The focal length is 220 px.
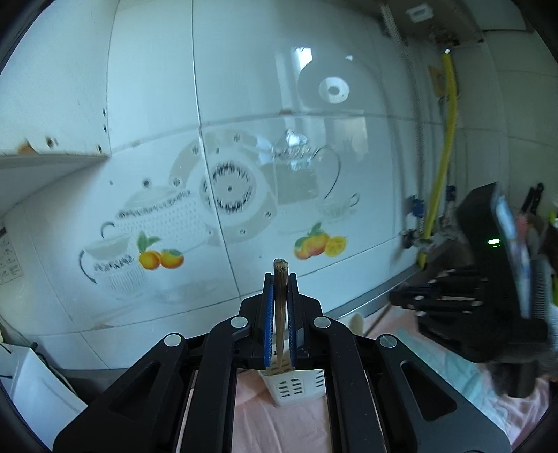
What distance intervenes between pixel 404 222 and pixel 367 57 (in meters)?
0.35

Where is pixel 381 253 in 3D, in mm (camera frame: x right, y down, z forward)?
(211, 60, 415)

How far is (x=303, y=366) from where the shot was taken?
0.07 meters

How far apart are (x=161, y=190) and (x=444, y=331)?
317 mm

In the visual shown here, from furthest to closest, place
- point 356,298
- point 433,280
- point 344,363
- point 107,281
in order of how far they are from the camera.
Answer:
point 356,298, point 107,281, point 433,280, point 344,363

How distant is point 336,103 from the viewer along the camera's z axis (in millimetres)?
288

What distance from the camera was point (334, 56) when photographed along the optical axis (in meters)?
0.26

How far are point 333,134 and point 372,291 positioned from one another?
1.107 feet

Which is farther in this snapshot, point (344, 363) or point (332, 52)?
point (332, 52)

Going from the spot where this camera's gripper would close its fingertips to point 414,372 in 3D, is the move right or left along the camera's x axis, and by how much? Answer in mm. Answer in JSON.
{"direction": "right", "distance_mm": 42}

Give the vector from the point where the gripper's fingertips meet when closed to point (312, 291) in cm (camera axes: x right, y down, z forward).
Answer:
(5.6, 8.4, 23.9)

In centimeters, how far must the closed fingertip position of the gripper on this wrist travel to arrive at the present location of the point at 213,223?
17.2

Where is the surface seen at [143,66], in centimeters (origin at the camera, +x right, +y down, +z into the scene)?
(-17.7, -20.5, 17.6)

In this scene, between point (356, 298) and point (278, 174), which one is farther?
point (356, 298)

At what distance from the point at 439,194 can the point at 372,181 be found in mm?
204

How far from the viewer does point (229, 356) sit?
5.9 cm

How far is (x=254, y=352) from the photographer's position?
66mm

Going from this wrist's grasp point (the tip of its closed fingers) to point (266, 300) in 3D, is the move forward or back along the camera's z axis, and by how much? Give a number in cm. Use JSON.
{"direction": "back", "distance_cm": 3.8}

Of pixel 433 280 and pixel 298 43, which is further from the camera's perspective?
pixel 298 43

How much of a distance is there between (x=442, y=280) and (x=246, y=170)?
266 mm

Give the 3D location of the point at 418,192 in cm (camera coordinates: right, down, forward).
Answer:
(28.1, -6.7, 37.3)

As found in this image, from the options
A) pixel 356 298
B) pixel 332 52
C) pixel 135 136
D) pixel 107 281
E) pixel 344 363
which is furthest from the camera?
pixel 356 298

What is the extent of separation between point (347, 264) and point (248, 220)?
0.680 feet

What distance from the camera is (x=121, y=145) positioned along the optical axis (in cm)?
19.8

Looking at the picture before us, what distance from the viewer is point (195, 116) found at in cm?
22.6

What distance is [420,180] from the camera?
0.36 m

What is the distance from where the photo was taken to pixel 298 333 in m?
0.07
